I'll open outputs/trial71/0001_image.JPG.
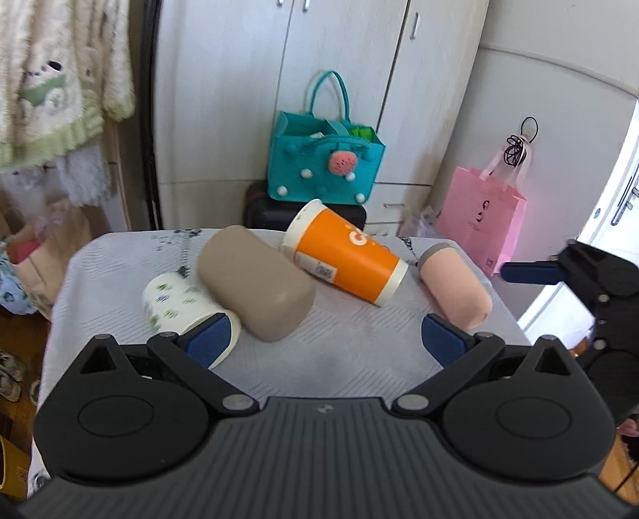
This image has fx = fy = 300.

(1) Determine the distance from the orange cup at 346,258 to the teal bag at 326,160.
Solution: around 0.452m
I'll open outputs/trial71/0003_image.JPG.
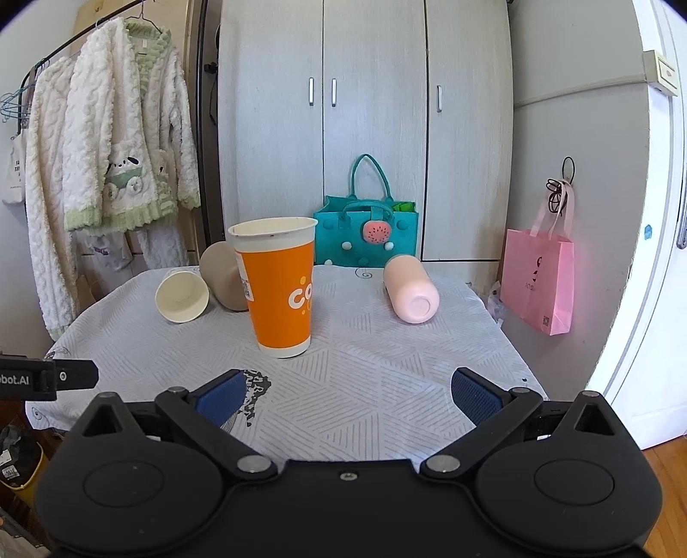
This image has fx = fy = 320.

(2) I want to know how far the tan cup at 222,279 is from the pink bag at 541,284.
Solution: around 0.797m
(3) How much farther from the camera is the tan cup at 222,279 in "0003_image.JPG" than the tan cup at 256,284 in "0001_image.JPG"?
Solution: 0.131m
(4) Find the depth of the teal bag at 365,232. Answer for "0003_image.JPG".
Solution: around 0.838m
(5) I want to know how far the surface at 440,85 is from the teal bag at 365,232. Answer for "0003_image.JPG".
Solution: around 0.594m
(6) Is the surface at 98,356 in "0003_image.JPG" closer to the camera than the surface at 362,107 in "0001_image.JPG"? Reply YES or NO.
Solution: YES
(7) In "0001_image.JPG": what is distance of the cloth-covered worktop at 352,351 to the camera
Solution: around 0.281m
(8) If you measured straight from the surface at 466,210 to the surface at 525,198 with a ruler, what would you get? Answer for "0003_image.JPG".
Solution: around 0.226m
